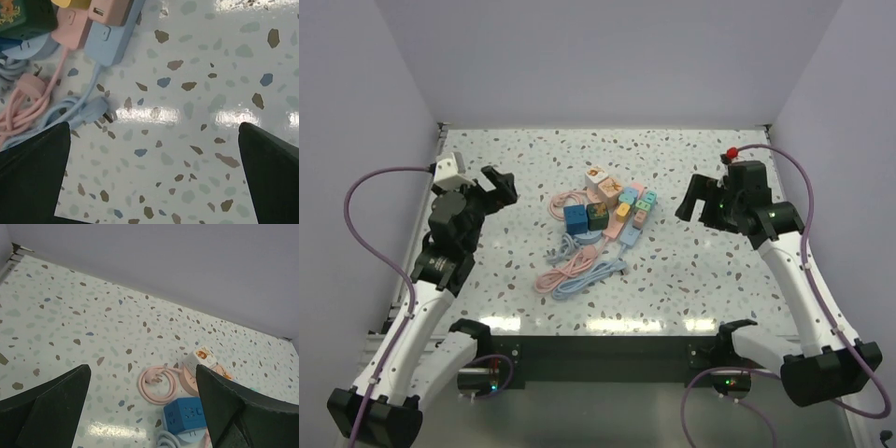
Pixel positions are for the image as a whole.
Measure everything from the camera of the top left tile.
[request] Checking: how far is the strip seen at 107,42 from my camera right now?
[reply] About 0.352 metres.
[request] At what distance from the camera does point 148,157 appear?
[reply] About 0.400 metres.
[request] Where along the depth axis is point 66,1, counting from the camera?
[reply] About 0.311 metres.
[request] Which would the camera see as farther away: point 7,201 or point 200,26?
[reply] Point 200,26.
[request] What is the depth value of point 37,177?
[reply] About 0.111 metres.
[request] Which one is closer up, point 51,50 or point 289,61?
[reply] Point 289,61.
